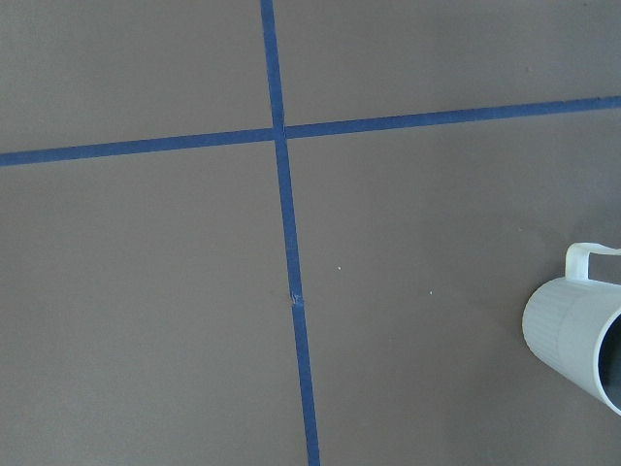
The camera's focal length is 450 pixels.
Please tell me the depth of pixel (x=60, y=270) as seen from the camera. Use m.
Answer: 0.36 metres
Please tell me the depth of pixel (x=416, y=312) as seen from the camera. Use m.
Answer: 0.37 metres
Please tell me the depth of pixel (x=597, y=157) as seen from the camera. Use m.
Answer: 0.37 metres
Please tell me the depth of pixel (x=33, y=115) as seen from the camera. Use m.
Answer: 0.35 metres
Please tell me the depth of pixel (x=173, y=83) as seen from the camera. Use m.
Answer: 0.35 metres
Please tell me the depth of pixel (x=552, y=43) as seen from the camera. Use m.
Answer: 0.37 metres
Is the gap between the camera and pixel (x=144, y=39) smaller than 0.2 metres?
Answer: no
Pixel (x=33, y=115) to pixel (x=60, y=270), how far in m?
Answer: 0.12 metres
